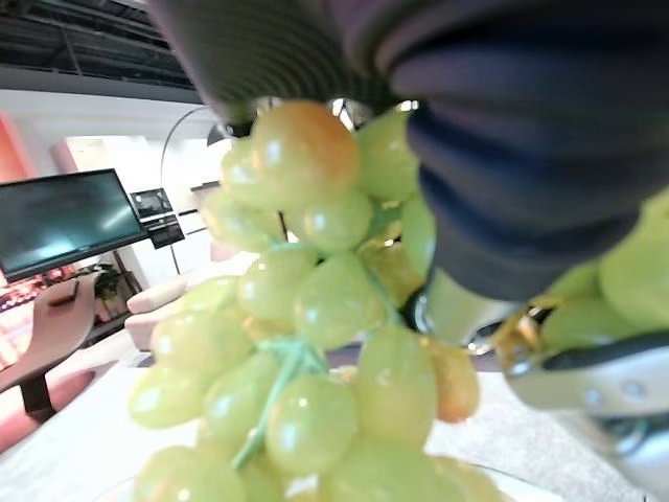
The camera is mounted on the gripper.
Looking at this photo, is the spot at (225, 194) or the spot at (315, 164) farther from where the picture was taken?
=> the spot at (225, 194)
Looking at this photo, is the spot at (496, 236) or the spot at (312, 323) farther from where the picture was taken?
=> the spot at (312, 323)
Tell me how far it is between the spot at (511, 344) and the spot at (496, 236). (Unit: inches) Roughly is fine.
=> ~2 inches
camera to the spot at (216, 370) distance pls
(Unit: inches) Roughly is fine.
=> ~4 inches
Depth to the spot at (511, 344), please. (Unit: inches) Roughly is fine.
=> ~3 inches
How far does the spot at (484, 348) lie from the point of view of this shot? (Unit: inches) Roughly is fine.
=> ~3 inches
